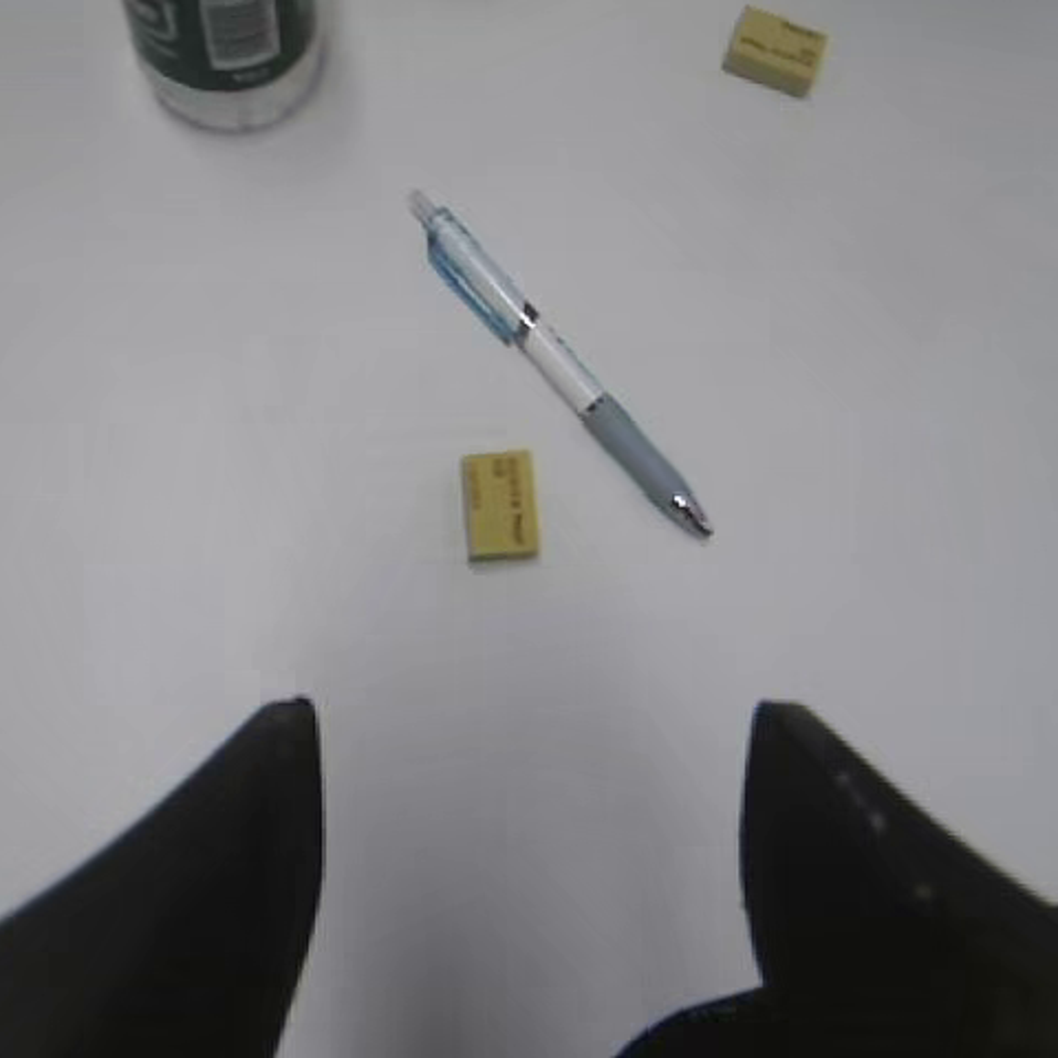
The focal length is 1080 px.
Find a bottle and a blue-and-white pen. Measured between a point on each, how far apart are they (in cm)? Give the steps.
Bottle: at (223, 49), depth ~ 32.2 cm
Blue-and-white pen: at (556, 364), depth ~ 34.4 cm
Difference in the image plane ~ 13.4 cm
Depth difference = 34.4 - 32.2 = 2.2 cm
Straight-line distance = sqrt(difference in the image plane**2 + depth difference**2) = sqrt(13.4**2 + 2.2**2) = 13.6 cm
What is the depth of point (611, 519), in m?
0.340
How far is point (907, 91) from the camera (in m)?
0.399
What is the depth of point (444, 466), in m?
0.339
